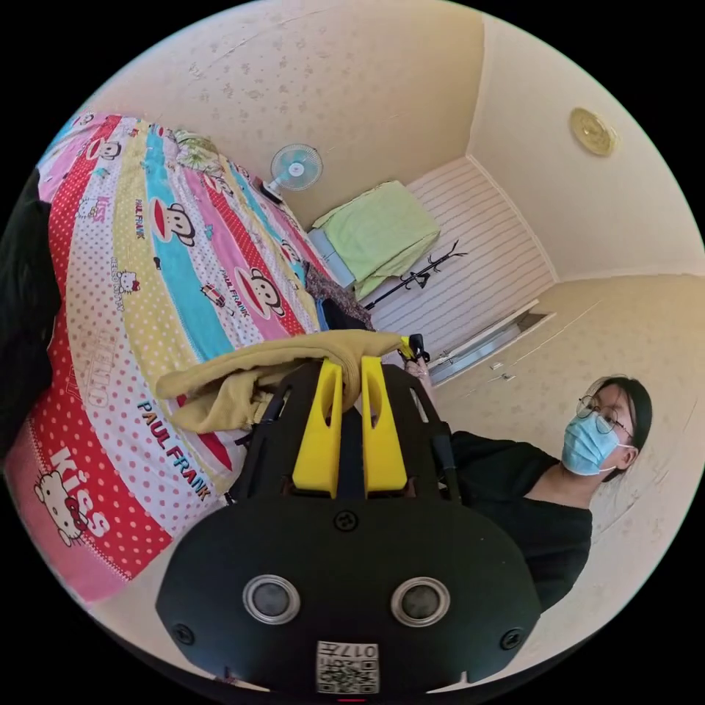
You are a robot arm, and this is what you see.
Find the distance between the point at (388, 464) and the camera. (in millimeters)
approximately 67 mm

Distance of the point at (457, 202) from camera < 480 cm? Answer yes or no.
yes

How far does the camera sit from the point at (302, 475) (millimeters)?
approximately 62 mm

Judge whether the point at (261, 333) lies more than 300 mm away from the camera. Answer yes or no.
yes

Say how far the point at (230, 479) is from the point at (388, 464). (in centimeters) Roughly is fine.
approximately 32 cm

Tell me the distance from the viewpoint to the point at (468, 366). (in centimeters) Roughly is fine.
approximately 164 cm

